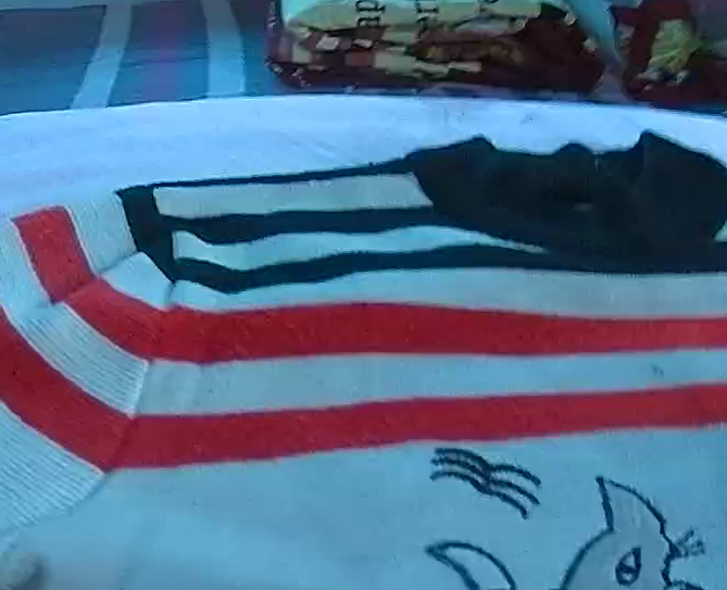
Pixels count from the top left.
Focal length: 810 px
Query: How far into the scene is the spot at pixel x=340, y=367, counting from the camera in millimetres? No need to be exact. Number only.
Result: 245
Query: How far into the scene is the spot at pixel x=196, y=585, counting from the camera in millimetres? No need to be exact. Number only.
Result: 181
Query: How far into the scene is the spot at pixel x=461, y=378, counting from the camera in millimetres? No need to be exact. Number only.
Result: 247
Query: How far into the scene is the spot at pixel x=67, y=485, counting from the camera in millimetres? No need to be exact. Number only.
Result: 201
